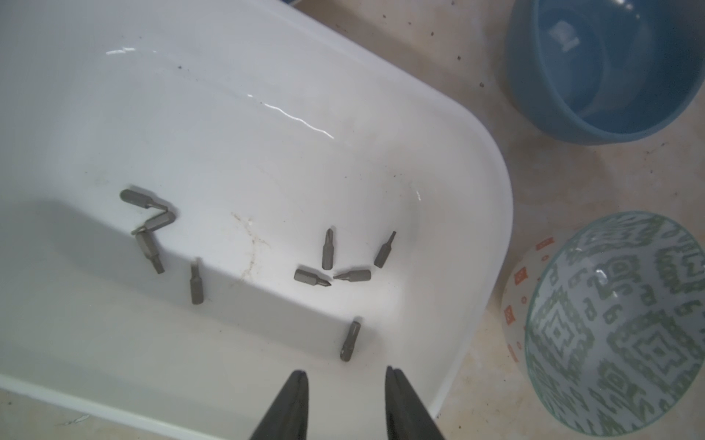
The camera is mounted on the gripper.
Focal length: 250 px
Which is further into the scene, pixel (208, 404) or pixel (634, 385)? Pixel (634, 385).
Which is further into the scene, pixel (60, 202) or pixel (104, 19)? Pixel (60, 202).
Which is further into the scene, pixel (470, 355) or pixel (298, 129)? Pixel (470, 355).
Pixel (120, 130) — depth in millimeters? Roughly 145 millimeters.
Estimate the true distance between pixel (104, 19) and pixel (298, 129). [millimeters] Best guess: 100 millimeters.
